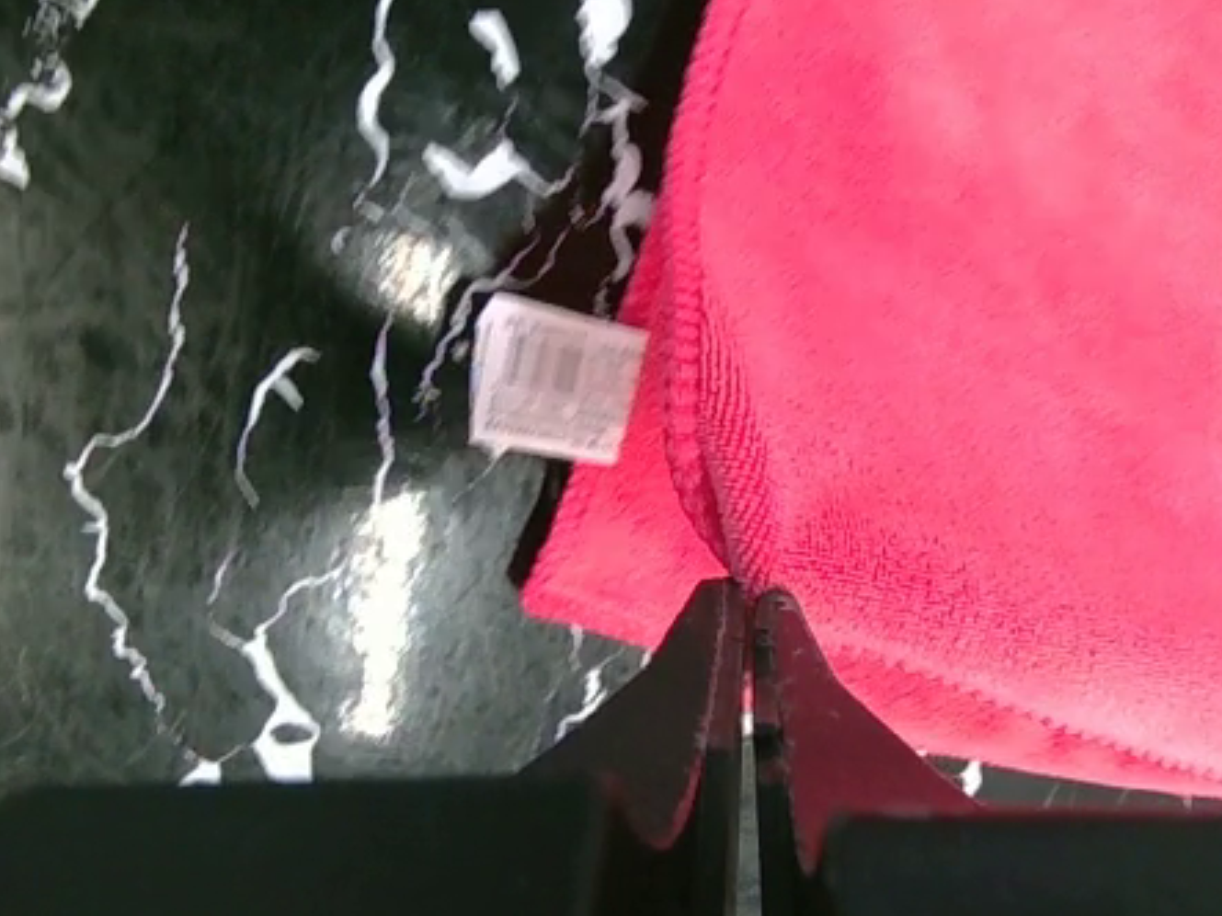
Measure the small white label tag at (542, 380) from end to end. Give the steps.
True size ≈ 3.0 cm
Edge pixels: (472, 366), (632, 398)
Size in pixels = √((632 - 472)² + (398 - 366)²) = 163 px
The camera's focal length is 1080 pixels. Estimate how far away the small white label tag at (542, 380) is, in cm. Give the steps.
Depth = focal length · true size / size in pixels = 1080 · 3.0 / 163 = 19.9 cm
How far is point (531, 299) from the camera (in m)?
0.193
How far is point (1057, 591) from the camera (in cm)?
20.3
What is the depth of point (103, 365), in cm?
16.5
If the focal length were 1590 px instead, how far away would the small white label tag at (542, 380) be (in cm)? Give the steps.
Depth = focal length · true size / size in pixels = 1590 · 3.0 / 163 = 29.3 cm
